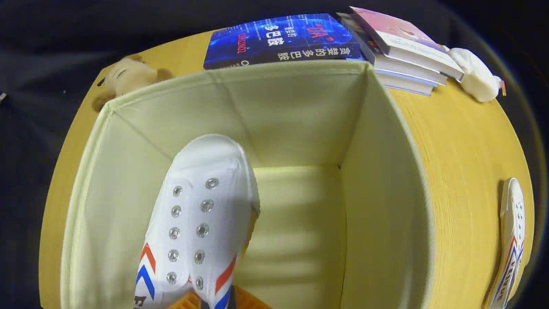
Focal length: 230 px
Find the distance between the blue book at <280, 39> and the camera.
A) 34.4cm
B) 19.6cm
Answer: A
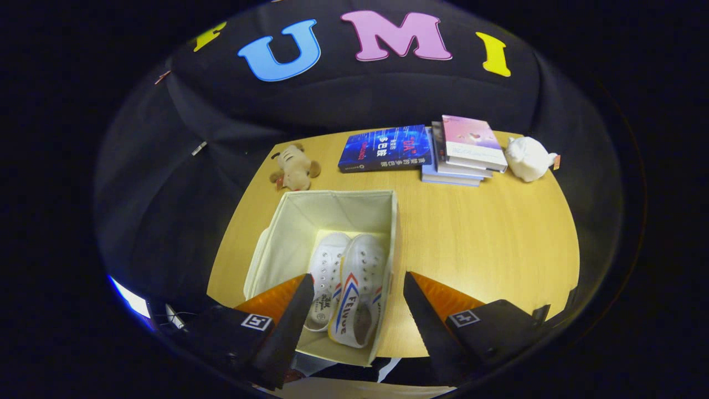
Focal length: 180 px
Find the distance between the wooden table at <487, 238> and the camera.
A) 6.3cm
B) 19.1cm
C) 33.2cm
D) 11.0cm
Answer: C
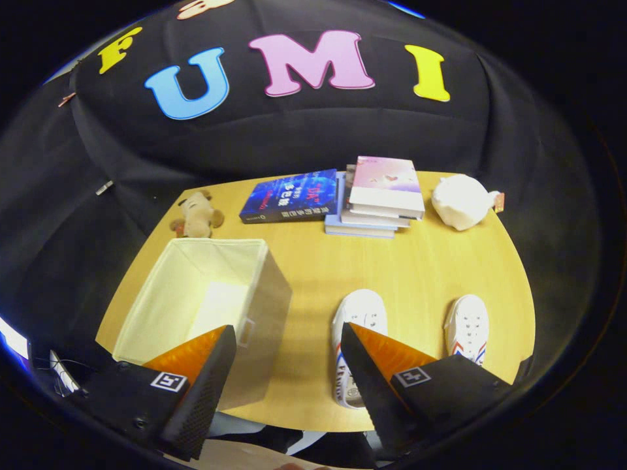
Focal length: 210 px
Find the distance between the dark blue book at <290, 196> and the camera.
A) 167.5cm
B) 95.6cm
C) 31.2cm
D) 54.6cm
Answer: D
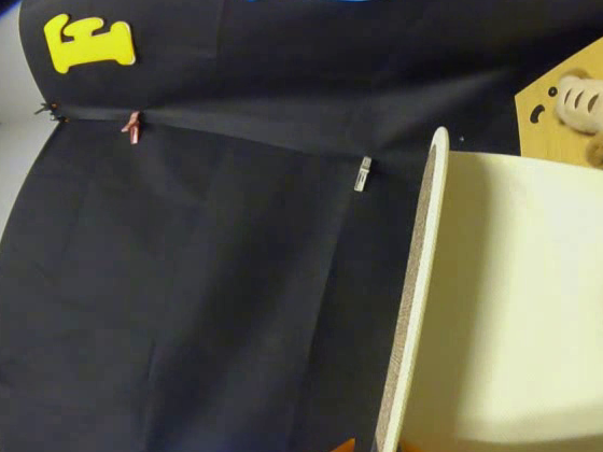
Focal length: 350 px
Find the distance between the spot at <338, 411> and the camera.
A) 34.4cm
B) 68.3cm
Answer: B
